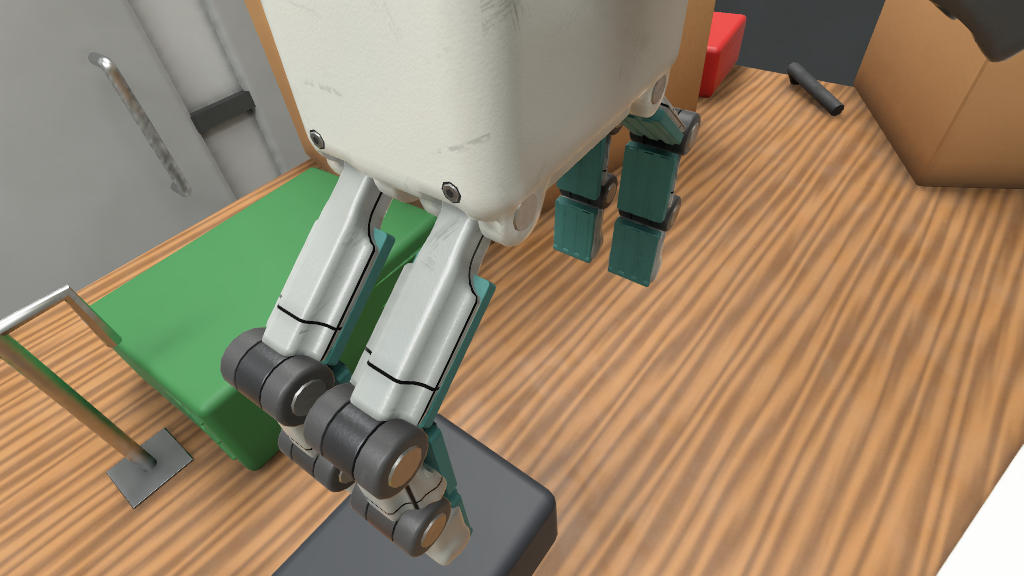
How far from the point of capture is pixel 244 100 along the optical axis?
1.258 m

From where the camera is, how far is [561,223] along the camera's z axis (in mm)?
229

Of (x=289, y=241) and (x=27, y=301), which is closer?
(x=289, y=241)

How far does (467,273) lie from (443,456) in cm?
4.3

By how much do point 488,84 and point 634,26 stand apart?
4.6cm

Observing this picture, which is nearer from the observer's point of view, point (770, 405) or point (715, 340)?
point (770, 405)

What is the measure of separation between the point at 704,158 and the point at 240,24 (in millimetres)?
1058

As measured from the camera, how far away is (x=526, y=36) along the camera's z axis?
0.076m

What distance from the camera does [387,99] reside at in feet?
0.281

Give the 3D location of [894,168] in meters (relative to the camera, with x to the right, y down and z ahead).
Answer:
(0.550, -0.172, 0.753)

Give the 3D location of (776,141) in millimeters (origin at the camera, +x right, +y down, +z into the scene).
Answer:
(418, -231, 827)

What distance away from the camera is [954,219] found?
0.667m

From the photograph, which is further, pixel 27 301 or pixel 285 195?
pixel 27 301

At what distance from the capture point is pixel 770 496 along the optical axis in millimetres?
442

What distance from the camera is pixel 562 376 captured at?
0.545 m

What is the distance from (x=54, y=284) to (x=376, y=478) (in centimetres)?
136.5

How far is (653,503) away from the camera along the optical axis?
446mm

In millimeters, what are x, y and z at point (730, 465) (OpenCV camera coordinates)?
(194, 157, 464)

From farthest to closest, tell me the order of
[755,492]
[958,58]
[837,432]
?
1. [958,58]
2. [837,432]
3. [755,492]

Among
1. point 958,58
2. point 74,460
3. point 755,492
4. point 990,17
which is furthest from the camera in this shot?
point 958,58

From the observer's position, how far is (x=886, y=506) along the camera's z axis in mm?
429

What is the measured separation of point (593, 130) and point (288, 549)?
0.468 m

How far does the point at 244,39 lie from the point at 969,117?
4.426 feet
